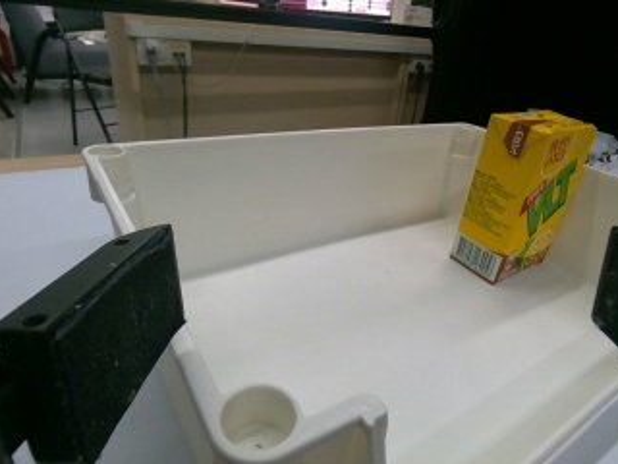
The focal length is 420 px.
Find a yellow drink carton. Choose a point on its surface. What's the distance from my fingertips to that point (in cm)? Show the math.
Where the fingertips would meet: at (381, 239), depth: about 11.2 cm
Yellow drink carton: at (537, 142), depth: about 24.6 cm
Forward = object depth - fingertip depth = 24.6 - 11.2 = 13.4 cm
Right of the fingertips: about 10.4 cm
Down from the fingertips: about -5.5 cm
Total distance = sqrt(forward^2 + right^2 + down^2) = sqrt(13.4^2 + 10.4^2 + (-5.5)^2) = 17.8 cm
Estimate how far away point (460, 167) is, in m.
0.362
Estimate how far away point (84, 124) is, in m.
2.340
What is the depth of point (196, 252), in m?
0.258
